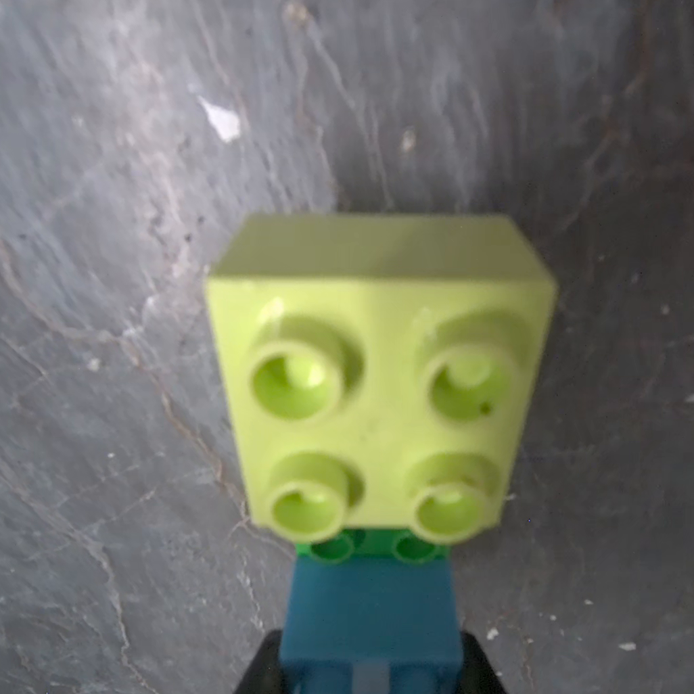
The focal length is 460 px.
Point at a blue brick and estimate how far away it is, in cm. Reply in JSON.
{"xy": [372, 630], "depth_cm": 8.1}
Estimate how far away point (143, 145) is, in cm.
6.9
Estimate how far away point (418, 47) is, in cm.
6.2
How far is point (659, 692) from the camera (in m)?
0.172
